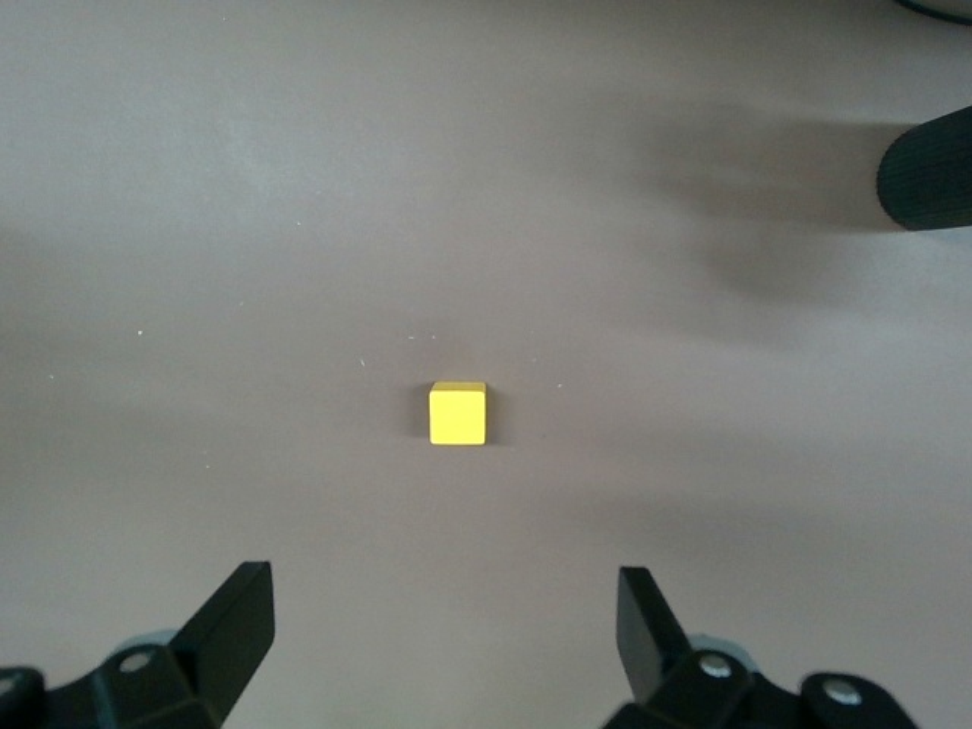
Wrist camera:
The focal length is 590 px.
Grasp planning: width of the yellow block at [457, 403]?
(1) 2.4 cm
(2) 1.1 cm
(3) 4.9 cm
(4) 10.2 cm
3

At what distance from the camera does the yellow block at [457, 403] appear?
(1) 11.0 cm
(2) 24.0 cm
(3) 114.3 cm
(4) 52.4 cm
4

